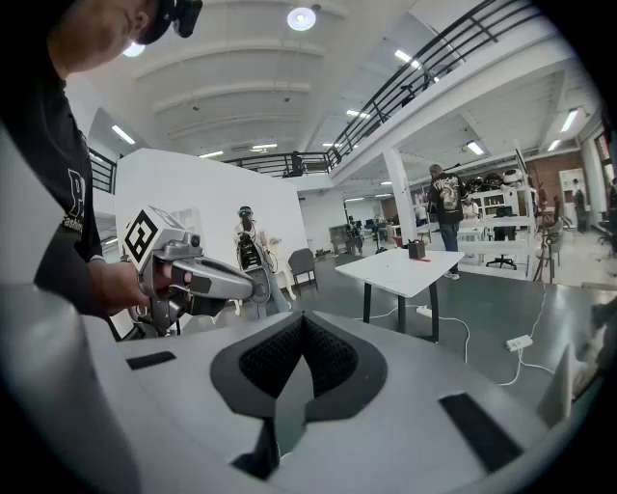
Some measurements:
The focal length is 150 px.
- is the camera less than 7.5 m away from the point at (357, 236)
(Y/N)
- Y.
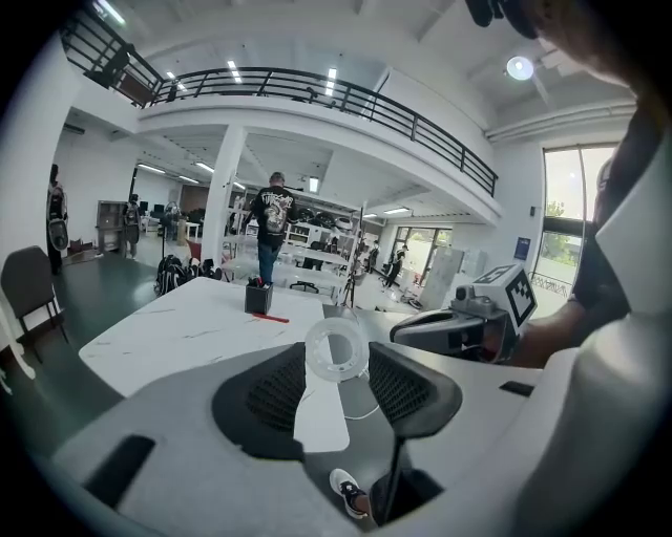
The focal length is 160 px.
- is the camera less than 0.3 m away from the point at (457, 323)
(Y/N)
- Y.
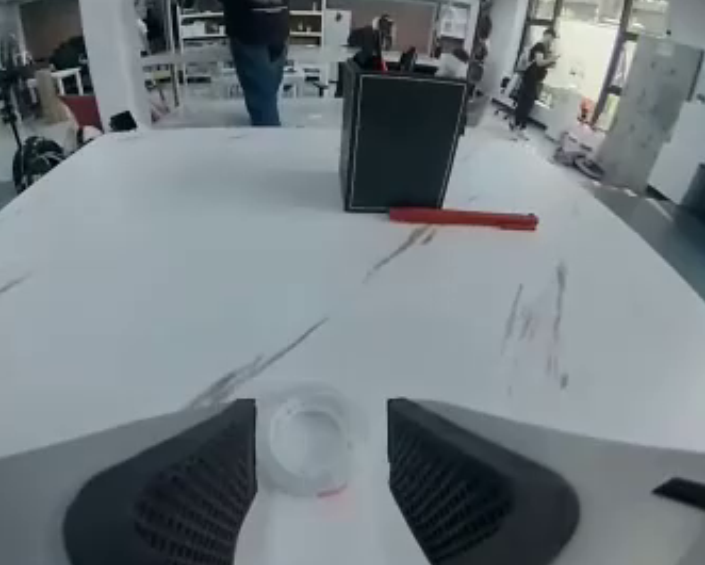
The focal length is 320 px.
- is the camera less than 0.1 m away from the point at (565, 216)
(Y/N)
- N.
